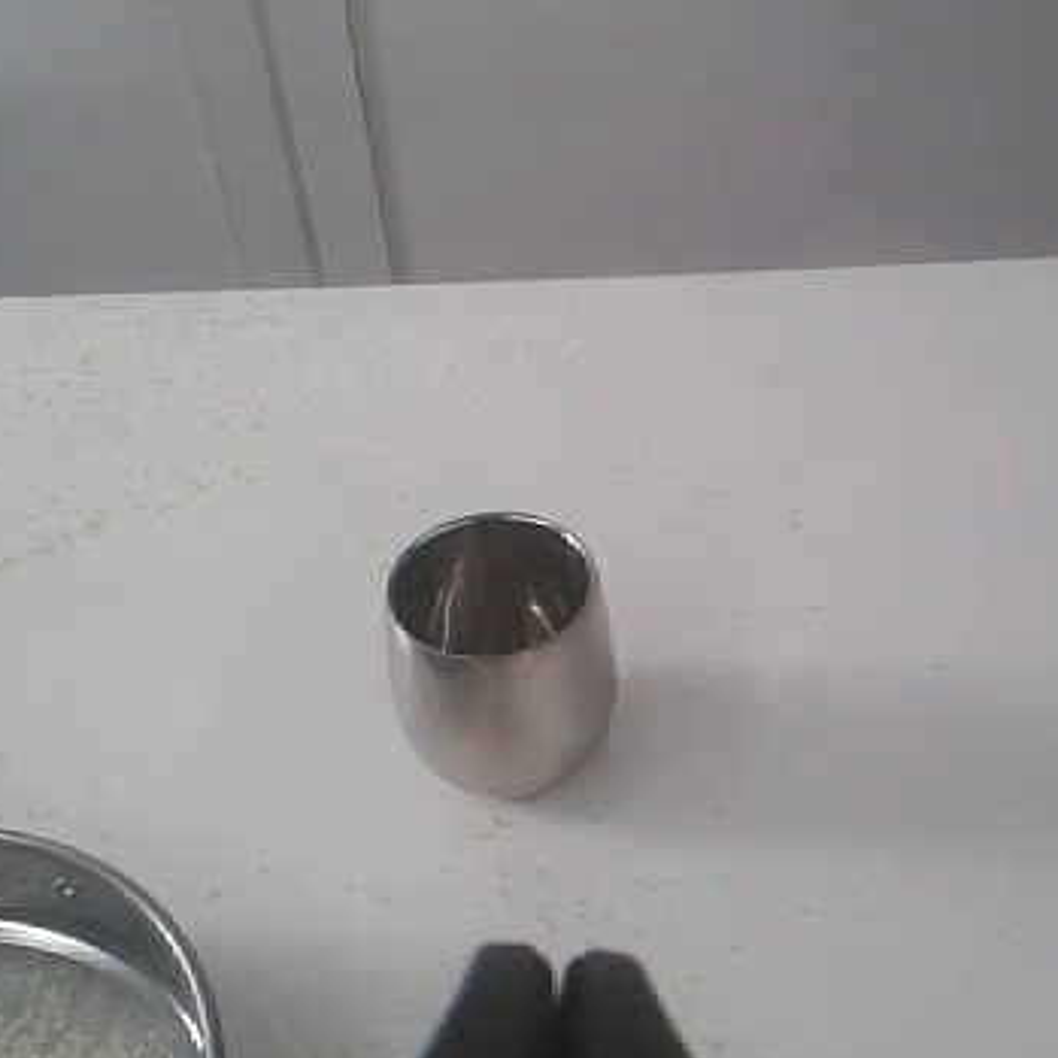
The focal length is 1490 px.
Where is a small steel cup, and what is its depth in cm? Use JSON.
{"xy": [495, 613], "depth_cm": 50.3}
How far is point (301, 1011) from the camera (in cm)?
45.4
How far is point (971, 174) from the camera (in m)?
1.09
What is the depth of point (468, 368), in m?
0.68
